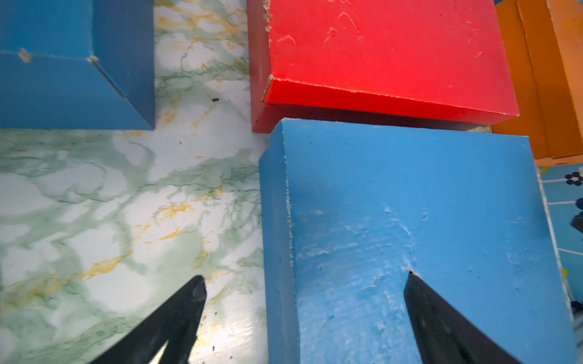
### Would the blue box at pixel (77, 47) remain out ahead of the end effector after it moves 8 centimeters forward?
no

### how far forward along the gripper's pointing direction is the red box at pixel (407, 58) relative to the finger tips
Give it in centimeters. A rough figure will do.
16

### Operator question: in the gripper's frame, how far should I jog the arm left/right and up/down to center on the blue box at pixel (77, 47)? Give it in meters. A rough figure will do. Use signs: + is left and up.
(0.11, 0.09)

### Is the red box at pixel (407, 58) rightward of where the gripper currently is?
yes

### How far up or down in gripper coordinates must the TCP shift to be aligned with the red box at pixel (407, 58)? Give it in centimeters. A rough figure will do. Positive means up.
9

